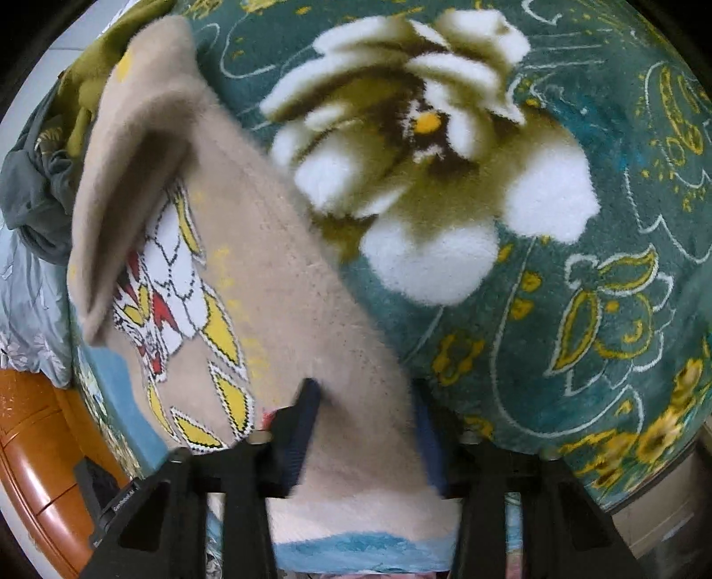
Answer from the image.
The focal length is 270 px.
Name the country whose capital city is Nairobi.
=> Nairobi is the capital of Kenya.
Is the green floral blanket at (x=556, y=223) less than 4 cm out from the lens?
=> no
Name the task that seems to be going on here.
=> Folding or straightening a blanket
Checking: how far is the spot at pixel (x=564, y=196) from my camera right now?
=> 6.2 cm
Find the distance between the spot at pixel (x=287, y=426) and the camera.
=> 8.6 cm
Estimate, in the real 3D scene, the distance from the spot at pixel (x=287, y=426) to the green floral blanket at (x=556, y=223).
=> 11.1 cm
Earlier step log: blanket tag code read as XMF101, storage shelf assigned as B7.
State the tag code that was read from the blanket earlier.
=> The blanket tag code was read as XMF101.
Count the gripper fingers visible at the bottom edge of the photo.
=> Two fingers
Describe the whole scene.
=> A wrist or gripper camera looks down on a soft, dark green and teal blanket with a large white and olive flower and yellow details. A fold shows a beige side with a white, yellow and red pattern, and two dark gripper fingers reach in from the bottom. Other crumpled fabrics and a shiny orange-brown surface are visible along the left side.
